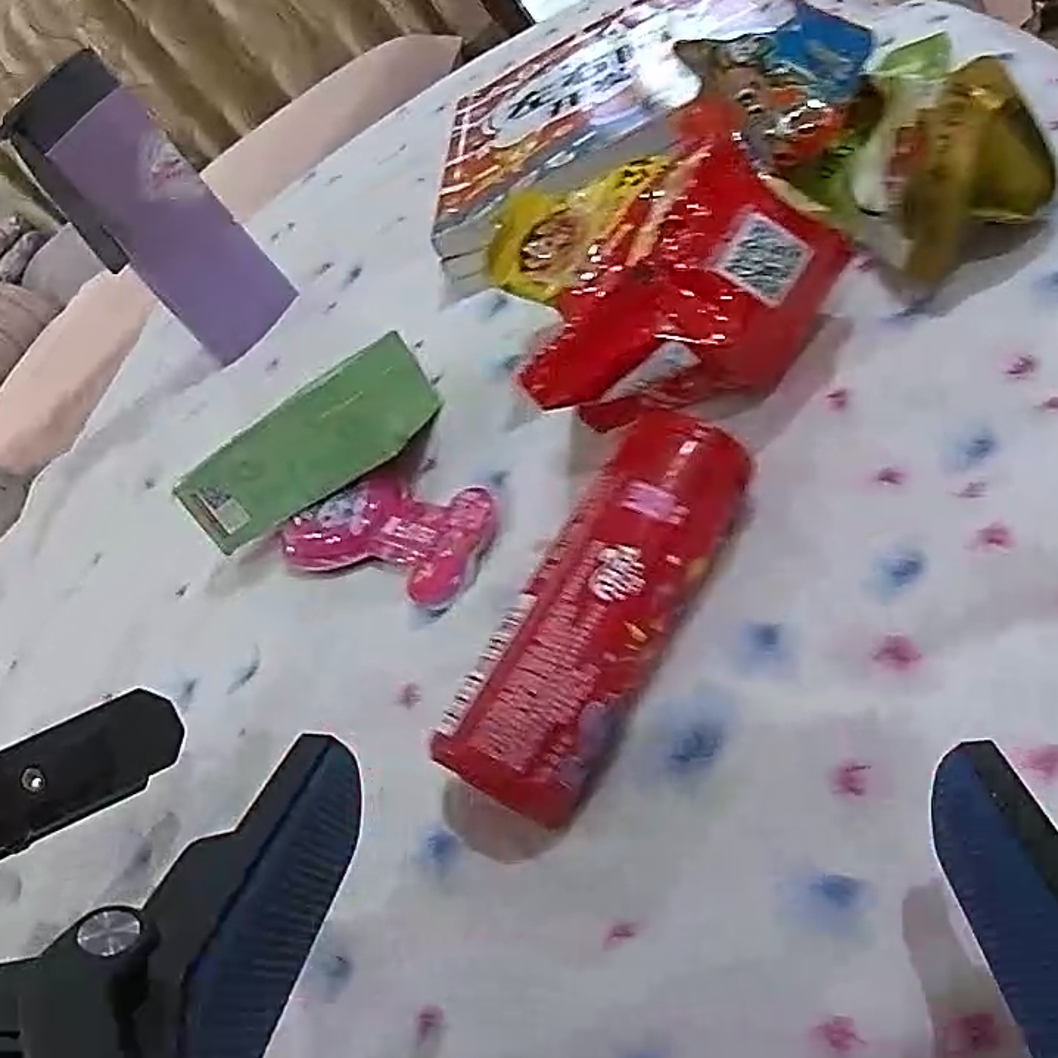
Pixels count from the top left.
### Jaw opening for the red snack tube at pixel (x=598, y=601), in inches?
Something like 1.2 in.

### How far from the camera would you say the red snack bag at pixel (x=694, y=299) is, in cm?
Estimated at 19.8 cm.

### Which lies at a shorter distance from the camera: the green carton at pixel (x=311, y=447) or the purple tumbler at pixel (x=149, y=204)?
the green carton

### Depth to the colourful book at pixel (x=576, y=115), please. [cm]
Somewhere near 35.1 cm.

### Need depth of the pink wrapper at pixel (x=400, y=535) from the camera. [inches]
It's roughly 10.3 in from the lens.

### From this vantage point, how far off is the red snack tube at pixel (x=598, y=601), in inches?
I'd estimate 7.0 in.

